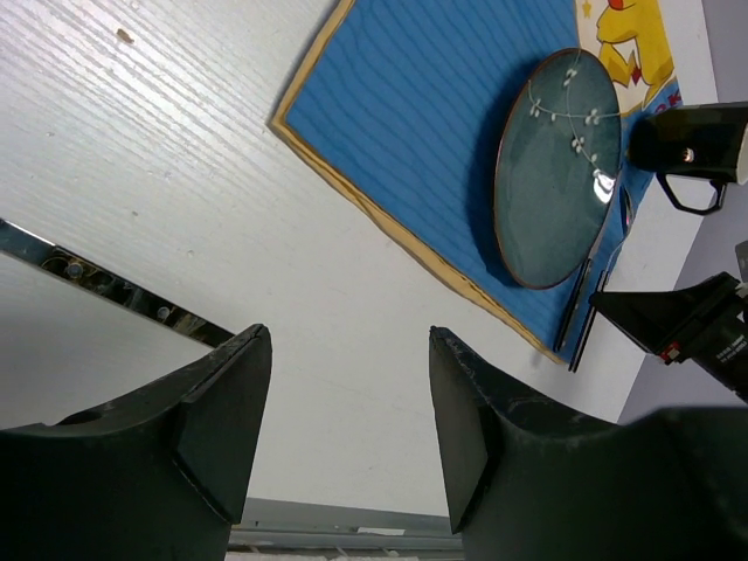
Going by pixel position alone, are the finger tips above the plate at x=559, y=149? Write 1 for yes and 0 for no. 0
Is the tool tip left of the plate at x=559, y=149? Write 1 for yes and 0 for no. 1
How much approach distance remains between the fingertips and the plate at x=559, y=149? 29.4 centimeters
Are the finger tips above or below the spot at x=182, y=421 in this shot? above
